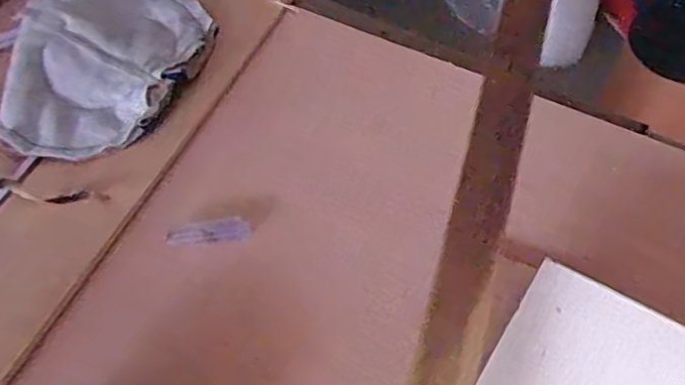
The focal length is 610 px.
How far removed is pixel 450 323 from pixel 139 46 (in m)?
0.288

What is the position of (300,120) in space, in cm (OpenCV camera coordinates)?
(-2.6, -4.7, 39.1)

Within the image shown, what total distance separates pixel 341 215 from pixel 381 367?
88mm

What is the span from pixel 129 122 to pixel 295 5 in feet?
0.465

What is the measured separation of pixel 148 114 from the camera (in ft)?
1.275

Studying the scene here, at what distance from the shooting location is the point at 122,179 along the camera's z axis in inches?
14.96

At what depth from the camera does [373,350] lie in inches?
12.49

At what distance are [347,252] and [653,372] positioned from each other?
161mm

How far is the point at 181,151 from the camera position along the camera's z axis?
0.387 meters

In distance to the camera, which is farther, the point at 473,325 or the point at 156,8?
the point at 156,8

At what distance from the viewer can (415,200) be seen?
0.353 meters

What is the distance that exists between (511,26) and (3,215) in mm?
349

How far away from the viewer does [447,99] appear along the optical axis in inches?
14.80

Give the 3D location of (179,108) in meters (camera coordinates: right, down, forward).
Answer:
(-0.103, -0.055, 0.395)

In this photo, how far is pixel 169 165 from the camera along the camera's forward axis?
0.383 meters

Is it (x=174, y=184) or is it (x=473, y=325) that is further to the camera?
(x=174, y=184)

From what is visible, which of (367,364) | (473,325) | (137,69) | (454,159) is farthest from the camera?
(137,69)

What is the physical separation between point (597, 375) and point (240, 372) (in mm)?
166

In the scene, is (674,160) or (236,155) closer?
(674,160)

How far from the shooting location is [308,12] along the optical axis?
43.0cm

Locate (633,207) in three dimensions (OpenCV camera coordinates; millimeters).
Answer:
(160, 8, 322)

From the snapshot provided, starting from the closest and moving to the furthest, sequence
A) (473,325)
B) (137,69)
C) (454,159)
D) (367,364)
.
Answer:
(473,325)
(367,364)
(454,159)
(137,69)

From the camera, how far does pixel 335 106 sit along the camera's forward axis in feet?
1.294
